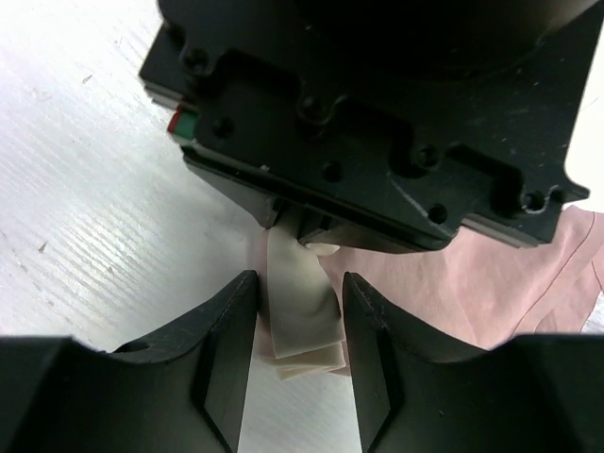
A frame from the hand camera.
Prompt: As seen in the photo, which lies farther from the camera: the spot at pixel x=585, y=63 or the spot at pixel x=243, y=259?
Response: spot at pixel x=243, y=259

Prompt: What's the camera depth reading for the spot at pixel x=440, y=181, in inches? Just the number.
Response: 2.6

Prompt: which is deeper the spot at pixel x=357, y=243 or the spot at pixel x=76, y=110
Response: spot at pixel x=76, y=110

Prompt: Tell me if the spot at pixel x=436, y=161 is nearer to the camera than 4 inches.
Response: Yes

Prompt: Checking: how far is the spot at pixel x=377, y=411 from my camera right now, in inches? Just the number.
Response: 3.0

